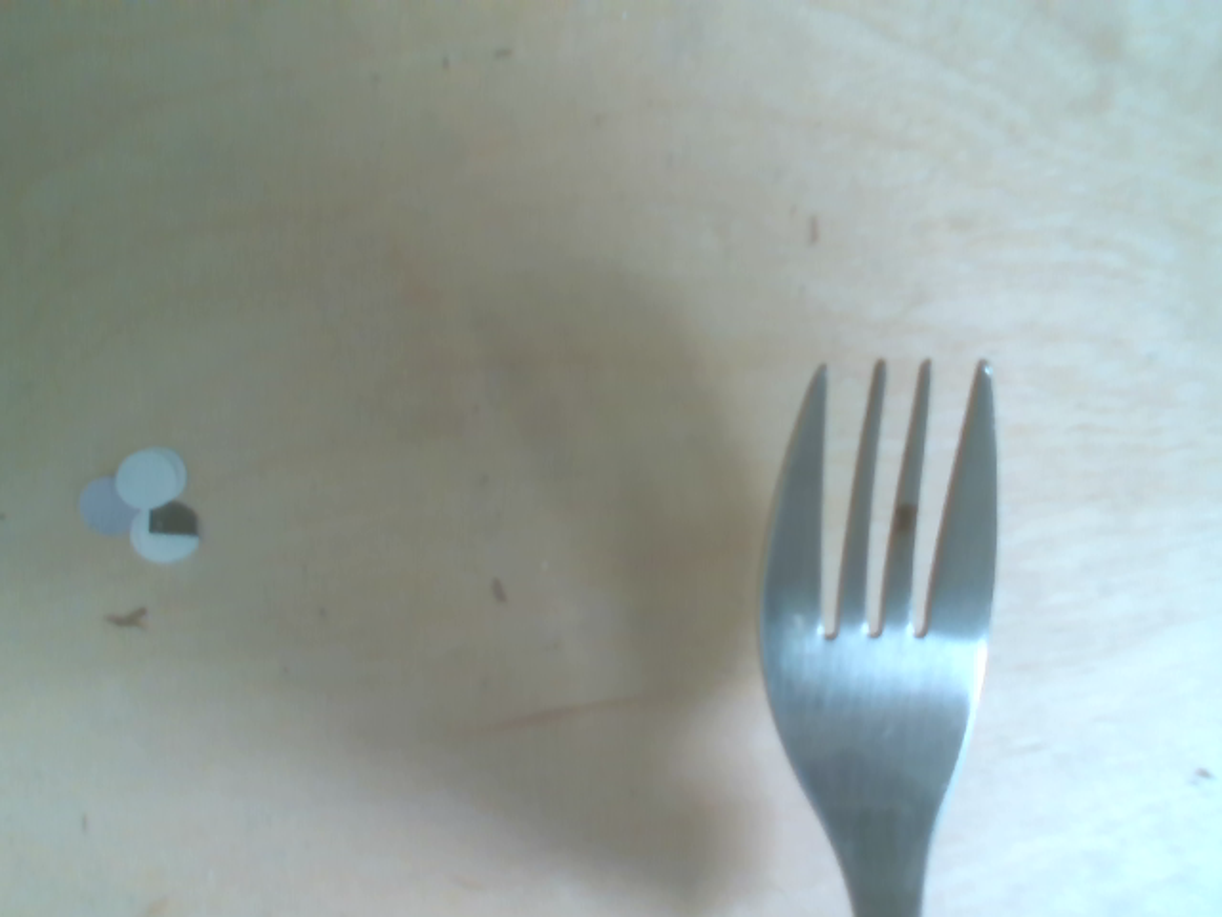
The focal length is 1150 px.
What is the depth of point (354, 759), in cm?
16.3
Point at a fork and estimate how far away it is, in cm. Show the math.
Position in the image: (871, 707)
Opposite edges: (761, 627), (986, 643)
Apparent size = √((986 − 761)² + (643 − 627)²) = 226 px
Actual size ≈ 2.7 cm
Depth = focal length × actual size ÷ apparent size = 1150 × 2.7 ÷ 226 = 13.7 cm
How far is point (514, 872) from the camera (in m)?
0.17
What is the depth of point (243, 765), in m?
0.16
